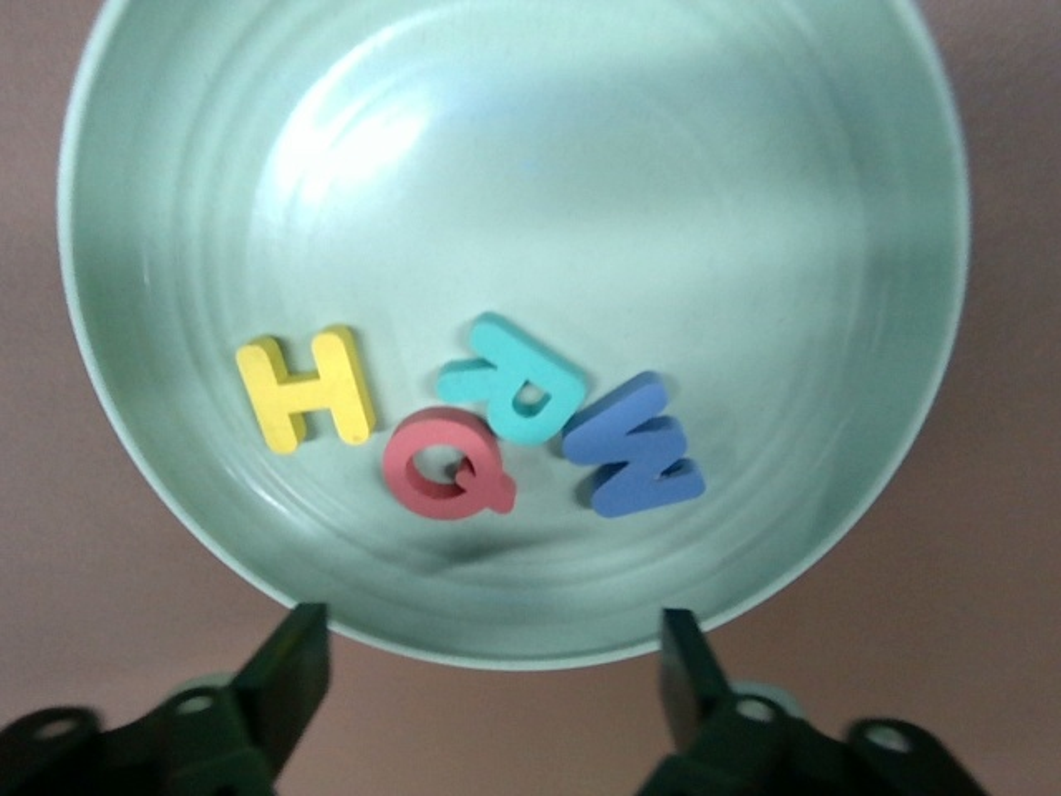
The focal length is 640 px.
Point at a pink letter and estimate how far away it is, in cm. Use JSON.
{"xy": [481, 485], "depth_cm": 17.9}
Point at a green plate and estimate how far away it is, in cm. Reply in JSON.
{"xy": [708, 194], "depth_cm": 15.3}
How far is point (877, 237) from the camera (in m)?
0.147
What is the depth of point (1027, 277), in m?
0.165
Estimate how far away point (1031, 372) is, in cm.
17.6
